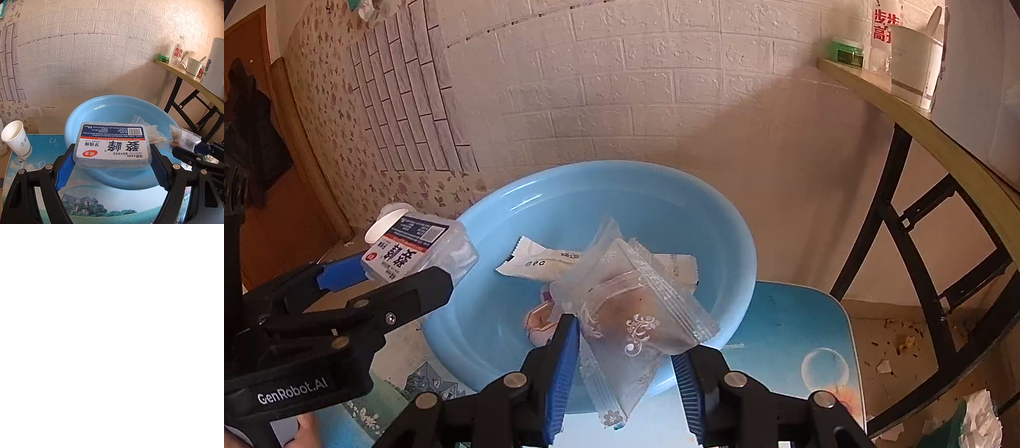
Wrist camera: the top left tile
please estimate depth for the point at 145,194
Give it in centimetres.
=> 17.1 centimetres
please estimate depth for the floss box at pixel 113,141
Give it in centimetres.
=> 10.5 centimetres
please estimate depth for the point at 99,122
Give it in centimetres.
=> 12.3 centimetres
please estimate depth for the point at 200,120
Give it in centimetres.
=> 42.8 centimetres
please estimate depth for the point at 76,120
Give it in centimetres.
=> 21.8 centimetres
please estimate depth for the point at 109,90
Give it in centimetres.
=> 68.1 centimetres
